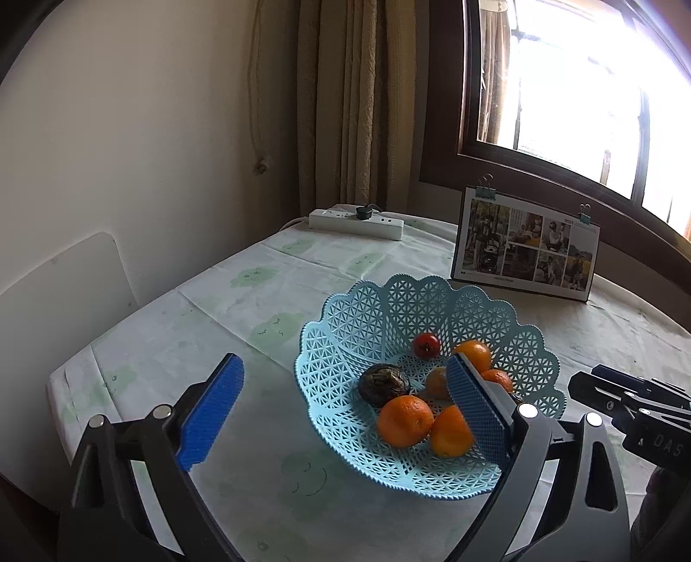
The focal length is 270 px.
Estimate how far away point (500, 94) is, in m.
0.721
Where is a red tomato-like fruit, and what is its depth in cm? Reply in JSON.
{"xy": [426, 344], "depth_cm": 23.0}
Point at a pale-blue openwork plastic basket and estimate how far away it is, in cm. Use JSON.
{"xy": [370, 324], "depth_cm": 25.1}
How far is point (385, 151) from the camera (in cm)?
71.0
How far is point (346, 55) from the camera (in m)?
0.556
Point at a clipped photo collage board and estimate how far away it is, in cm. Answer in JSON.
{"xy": [512, 242], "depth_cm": 34.3}
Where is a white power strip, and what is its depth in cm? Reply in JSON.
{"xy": [339, 221], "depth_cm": 50.0}
